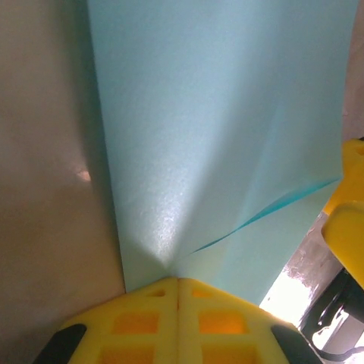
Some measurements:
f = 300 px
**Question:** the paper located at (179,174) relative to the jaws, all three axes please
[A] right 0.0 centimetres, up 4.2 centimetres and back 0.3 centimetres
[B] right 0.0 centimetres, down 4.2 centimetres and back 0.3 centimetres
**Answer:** A

